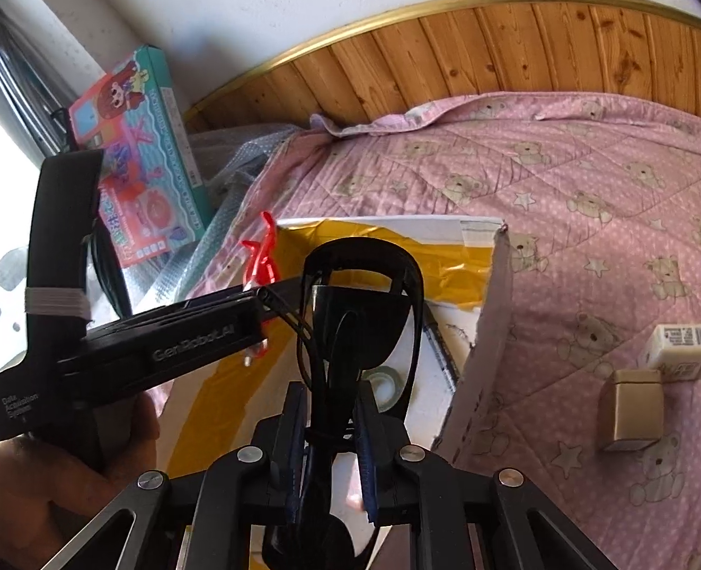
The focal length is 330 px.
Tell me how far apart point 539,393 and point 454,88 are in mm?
492

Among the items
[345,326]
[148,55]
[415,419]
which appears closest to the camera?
[345,326]

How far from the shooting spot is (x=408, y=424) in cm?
26.2

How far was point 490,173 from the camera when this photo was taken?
15.63 inches

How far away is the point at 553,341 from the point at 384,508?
0.847 feet

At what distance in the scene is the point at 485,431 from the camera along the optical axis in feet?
0.76

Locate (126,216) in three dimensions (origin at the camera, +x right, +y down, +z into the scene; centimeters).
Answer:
(-53.0, -17.4, 63.6)

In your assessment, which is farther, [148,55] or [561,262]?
[148,55]

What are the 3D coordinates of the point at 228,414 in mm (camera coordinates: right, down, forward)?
(-123, 131, 298)

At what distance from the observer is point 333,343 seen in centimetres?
11.2

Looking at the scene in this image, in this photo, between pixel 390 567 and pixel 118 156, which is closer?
pixel 390 567

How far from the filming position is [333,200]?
0.50m

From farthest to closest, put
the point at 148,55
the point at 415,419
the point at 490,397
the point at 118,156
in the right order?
the point at 118,156 > the point at 148,55 > the point at 415,419 > the point at 490,397

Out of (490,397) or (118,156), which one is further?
(118,156)

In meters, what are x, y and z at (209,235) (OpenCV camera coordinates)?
(-0.282, -0.103, 0.607)

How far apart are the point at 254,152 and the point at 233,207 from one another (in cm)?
12.0

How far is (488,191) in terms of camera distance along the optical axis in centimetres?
38.5

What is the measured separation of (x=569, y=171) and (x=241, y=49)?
0.66 meters

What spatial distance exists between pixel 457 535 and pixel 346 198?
47.9cm

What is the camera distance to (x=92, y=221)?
0.10 metres

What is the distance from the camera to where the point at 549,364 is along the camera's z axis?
0.24m

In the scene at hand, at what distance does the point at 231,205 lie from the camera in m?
0.63

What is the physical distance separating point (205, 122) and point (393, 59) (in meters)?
0.58
